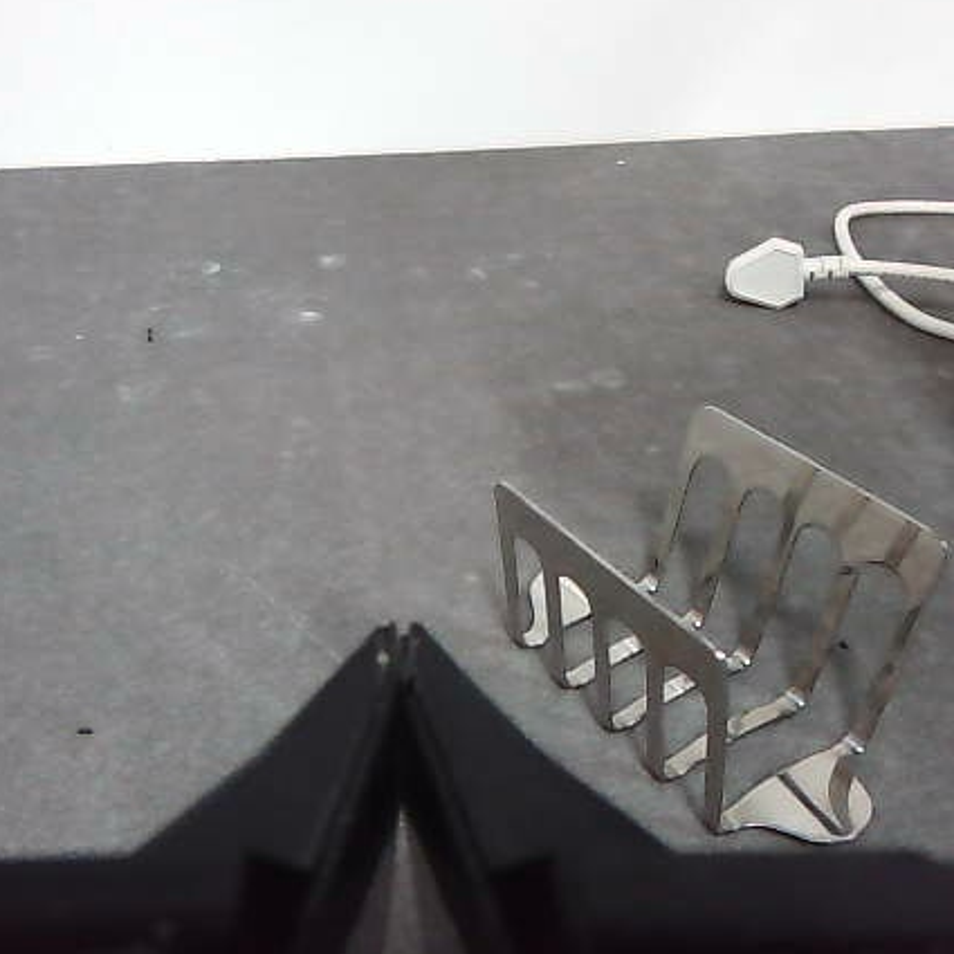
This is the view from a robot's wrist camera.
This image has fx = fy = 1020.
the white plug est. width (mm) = 38
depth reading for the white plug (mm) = 505
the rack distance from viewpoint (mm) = 317
